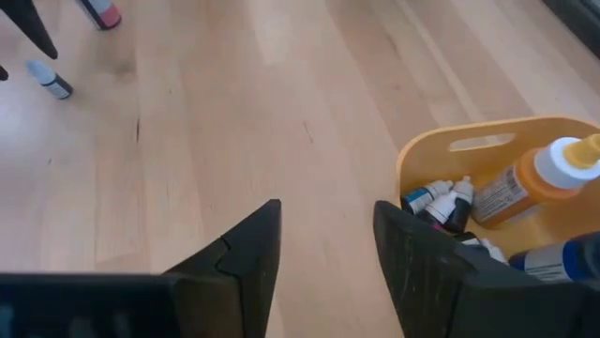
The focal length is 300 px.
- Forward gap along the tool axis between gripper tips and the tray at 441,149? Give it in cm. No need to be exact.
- Approximately 11 cm
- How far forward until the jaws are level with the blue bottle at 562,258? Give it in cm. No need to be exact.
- Approximately 5 cm
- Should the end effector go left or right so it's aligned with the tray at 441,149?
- Right
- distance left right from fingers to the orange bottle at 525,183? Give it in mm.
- Right by 131 mm
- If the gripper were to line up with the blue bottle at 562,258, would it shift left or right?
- Right
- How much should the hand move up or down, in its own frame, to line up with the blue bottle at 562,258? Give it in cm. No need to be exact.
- Down by 6 cm
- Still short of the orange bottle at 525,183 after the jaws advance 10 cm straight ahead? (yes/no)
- No
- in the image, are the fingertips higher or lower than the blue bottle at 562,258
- Higher
